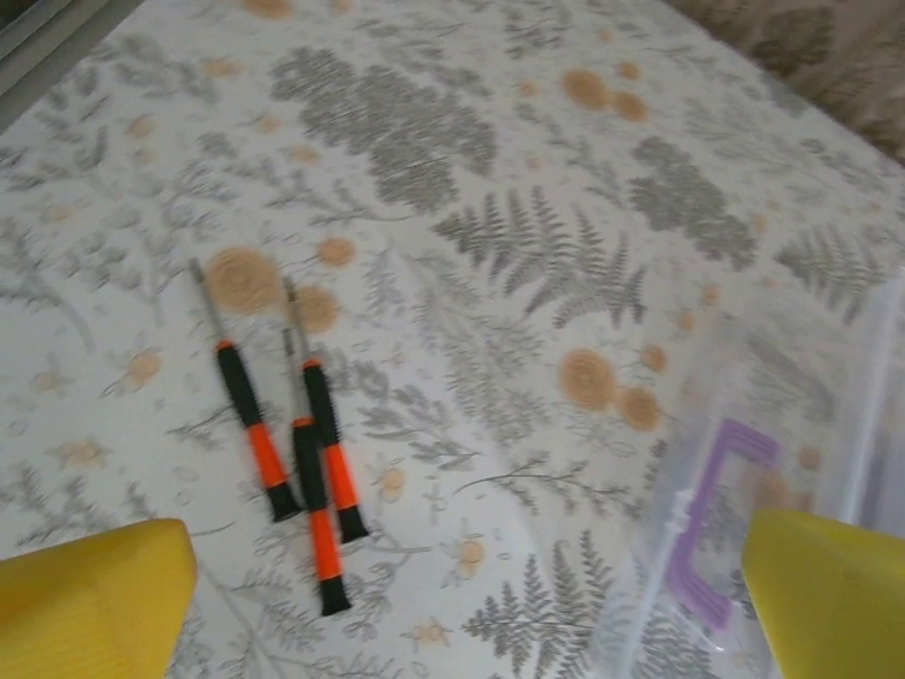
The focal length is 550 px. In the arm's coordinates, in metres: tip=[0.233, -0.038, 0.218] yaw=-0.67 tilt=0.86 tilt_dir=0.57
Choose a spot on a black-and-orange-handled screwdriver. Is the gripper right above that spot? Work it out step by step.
Black-and-orange-handled screwdriver: pixel (241, 389)
Spot straight below the gripper: (328, 541)
Gap right in the image ≈ -0.047 m
Gap up in the image ≈ 0.072 m
Image right, in the arm's axes = (cos(yaw), sin(yaw)) = (cos(-0.67), sin(-0.67)) = (0.784, -0.621)
Image up, in the arm's axes = (-sin(yaw), cos(yaw)) = (0.621, 0.784)
Move = gap right · image right + gap up · image up = -0.047 · (0.784, -0.621) + 0.072 · (0.621, 0.784) = (0.008, 0.086) m
Goal = tip + move = (0.233, -0.038) + (0.008, 0.086) = (0.241, 0.048) m
Distance to move = √(0.008² + 0.086²) = 0.086 m
Lined up (within 0.02 m)? 0.086 ≥ 0.02, so no
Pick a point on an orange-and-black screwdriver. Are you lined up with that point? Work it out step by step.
Orange-and-black screwdriver: pixel (334, 600)
Spot straight below the gripper: (328, 541)
Gap right in the image ≈ 0.005 m
Gap up in the image ≈ -0.027 m
Image right, in the arm's axes = (cos(yaw), sin(yaw)) = (cos(-0.67), sin(-0.67)) = (0.784, -0.621)
Image up, in the arm's axes = (-sin(yaw), cos(yaw)) = (0.621, 0.784)
Move = gap right · image right + gap up · image up = 0.005 · (0.784, -0.621) + (-0.027) · (0.621, 0.784) = (-0.013, -0.024) m
Goal = tip + move = (0.233, -0.038) + (-0.013, -0.024) = (0.220, -0.062) m
Distance to move = √((-0.013)² + (-0.024)²) = 0.027 m
Lined up (within 0.02 m)? 0.027 ≥ 0.02, so no
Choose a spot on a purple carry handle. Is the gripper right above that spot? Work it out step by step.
Purple carry handle: pixel (709, 604)
Spot straight below the gripper: (328, 541)
Gap right in the image ≈ 0.230 m
Gap up in the image ≈ -0.040 m
Image right, in the arm's axes = (cos(yaw), sin(yaw)) = (cos(-0.67), sin(-0.67)) = (0.784, -0.621)
Image up, in the arm's axes = (-sin(yaw), cos(yaw)) = (0.621, 0.784)
Move = gap right · image right + gap up · image up = 0.230 · (0.784, -0.621) + (-0.040) · (0.621, 0.784) = (0.155, -0.174) m
Goal = tip + move = (0.233, -0.038) + (0.155, -0.174) = (0.388, -0.212) m
Distance to move = √(0.155² + (-0.174)²) = 0.233 m
Lined up (within 0.02 m)? 0.233 ≥ 0.02, so no
